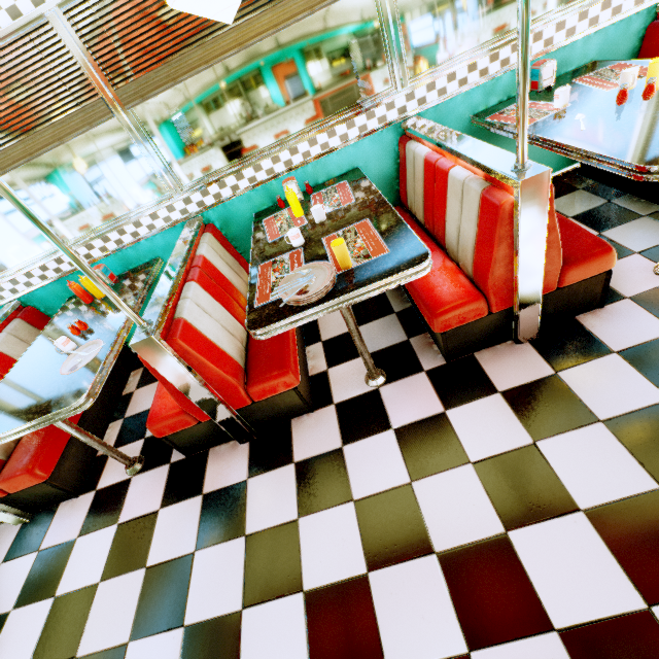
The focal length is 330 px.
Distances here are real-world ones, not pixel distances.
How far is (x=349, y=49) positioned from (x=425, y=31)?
566 millimetres

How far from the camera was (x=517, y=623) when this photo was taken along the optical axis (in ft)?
4.20

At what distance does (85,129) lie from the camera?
7.85 feet

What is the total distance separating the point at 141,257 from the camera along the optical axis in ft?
10.1

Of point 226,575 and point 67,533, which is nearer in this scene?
point 226,575

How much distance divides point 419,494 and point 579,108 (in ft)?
8.46

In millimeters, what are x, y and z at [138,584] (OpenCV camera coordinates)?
(-1115, 1488, 1924)

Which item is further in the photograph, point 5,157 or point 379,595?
point 5,157

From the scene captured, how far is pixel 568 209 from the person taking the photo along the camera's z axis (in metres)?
2.88

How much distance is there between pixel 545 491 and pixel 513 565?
36 centimetres

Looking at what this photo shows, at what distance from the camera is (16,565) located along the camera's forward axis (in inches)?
91.7

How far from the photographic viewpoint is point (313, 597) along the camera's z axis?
157 cm

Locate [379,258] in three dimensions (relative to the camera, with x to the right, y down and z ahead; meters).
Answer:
(0.26, -0.37, 1.73)

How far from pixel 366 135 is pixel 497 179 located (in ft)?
4.89

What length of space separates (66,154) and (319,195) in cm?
196

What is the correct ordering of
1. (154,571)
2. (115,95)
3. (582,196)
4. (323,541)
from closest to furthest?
(323,541), (154,571), (115,95), (582,196)

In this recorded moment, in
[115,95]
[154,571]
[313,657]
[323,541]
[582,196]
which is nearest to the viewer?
[313,657]

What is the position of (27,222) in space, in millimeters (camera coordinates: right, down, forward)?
(-2556, -901, 2787)

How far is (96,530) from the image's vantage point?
7.53ft

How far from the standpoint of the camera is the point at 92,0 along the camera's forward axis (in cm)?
205

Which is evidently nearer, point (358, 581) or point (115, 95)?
point (358, 581)

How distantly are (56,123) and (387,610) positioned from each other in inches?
142

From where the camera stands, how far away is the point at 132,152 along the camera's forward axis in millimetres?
2582
